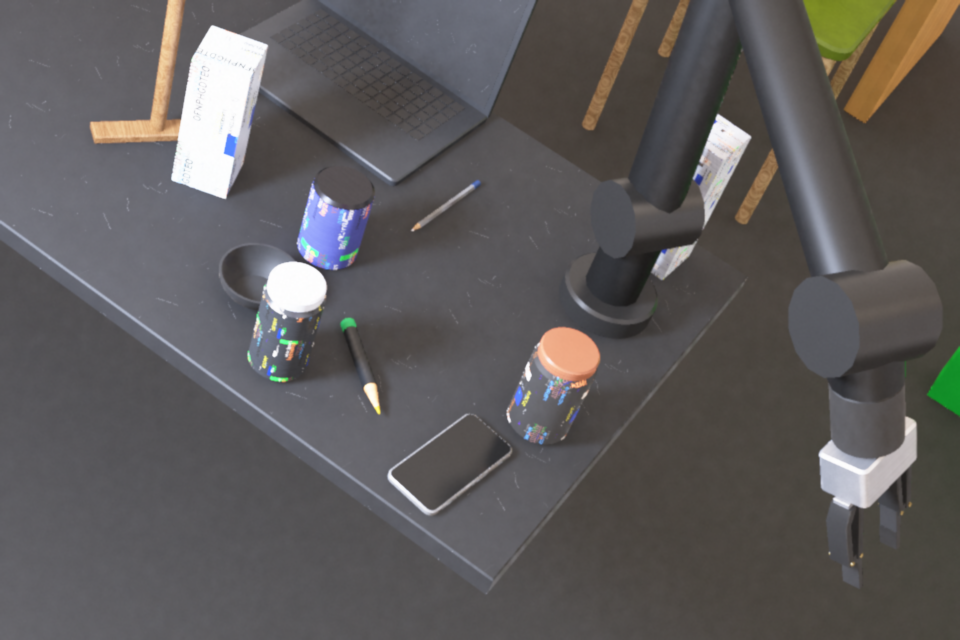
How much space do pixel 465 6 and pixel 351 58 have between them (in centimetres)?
18.0

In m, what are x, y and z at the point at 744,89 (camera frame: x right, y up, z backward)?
(0.605, 0.527, -3.474)

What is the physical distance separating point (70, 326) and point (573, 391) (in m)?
1.126

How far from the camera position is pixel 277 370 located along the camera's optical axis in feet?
5.513

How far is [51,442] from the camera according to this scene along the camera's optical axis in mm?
2325

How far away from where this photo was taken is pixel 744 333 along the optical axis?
114.79 inches

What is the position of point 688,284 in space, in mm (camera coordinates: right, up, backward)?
(274, 47, -1999)

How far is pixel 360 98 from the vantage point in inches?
80.89

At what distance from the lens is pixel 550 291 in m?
1.919

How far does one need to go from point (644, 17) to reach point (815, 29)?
0.778m

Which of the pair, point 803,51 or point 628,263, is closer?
point 803,51

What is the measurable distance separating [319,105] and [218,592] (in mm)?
735

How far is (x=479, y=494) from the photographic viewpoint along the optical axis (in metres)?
1.671

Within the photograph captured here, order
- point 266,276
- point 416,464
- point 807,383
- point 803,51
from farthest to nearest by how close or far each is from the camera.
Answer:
point 807,383
point 266,276
point 416,464
point 803,51

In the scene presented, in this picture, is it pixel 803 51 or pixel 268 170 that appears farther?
pixel 268 170

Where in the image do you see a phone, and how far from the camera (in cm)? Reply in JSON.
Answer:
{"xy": [449, 464], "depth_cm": 167.7}

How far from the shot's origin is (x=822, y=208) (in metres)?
1.405

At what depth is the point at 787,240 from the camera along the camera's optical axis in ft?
10.314

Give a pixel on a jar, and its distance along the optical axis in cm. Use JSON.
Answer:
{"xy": [554, 385], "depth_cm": 166.5}
